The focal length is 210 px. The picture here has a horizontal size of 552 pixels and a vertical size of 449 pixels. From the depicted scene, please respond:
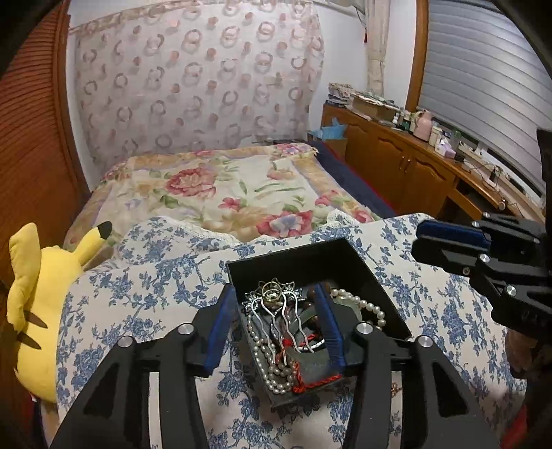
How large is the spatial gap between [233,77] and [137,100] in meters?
0.858

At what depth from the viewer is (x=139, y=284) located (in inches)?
8.63

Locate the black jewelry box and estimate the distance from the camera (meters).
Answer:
(365, 276), 0.196 meters

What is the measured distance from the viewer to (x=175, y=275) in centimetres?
23.5

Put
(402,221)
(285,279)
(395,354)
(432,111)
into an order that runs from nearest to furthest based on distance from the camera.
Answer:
(395,354) → (285,279) → (402,221) → (432,111)

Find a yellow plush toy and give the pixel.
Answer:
(37, 303)

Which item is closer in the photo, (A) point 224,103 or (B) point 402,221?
(B) point 402,221

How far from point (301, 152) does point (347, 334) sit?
4.264ft

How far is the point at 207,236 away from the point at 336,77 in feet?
6.975

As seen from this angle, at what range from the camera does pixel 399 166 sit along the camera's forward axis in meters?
1.279

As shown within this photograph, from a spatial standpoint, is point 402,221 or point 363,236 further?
point 402,221

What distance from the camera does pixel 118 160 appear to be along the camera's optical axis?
1.495 metres

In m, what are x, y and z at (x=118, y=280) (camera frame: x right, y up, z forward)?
(-0.205, -0.059, 0.217)

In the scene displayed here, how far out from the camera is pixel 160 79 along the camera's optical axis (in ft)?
3.969

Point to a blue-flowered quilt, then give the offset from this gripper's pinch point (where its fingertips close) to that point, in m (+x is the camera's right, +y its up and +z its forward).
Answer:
(138, 293), offset (-0.166, -0.035, 0.081)

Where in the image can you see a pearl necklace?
[273,370]

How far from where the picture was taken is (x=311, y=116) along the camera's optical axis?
1.943 meters

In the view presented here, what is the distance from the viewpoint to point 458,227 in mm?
106

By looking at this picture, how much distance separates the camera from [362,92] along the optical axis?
4.778ft

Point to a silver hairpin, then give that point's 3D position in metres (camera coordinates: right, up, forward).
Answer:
(285, 302), at (0.009, -0.068, 0.208)

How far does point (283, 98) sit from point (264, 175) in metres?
1.214

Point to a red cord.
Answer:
(329,379)

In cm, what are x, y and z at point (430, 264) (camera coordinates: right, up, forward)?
(9.6, -1.8, 10.6)
